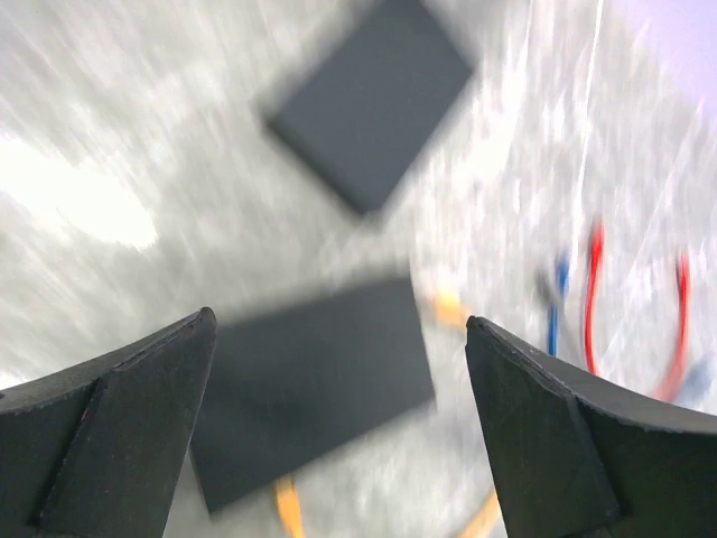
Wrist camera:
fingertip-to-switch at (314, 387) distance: 11.9 centimetres
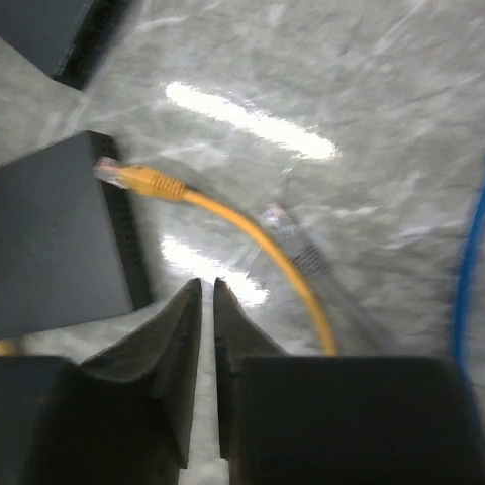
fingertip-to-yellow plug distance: 7.6 centimetres
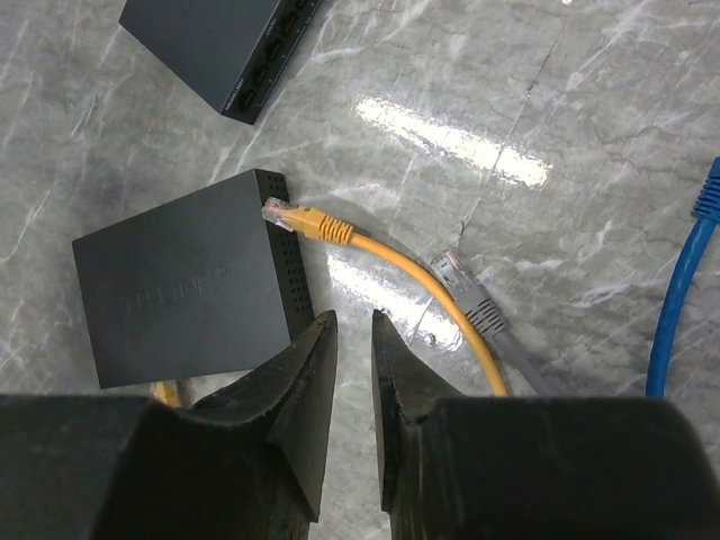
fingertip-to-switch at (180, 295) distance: 13.9 centimetres
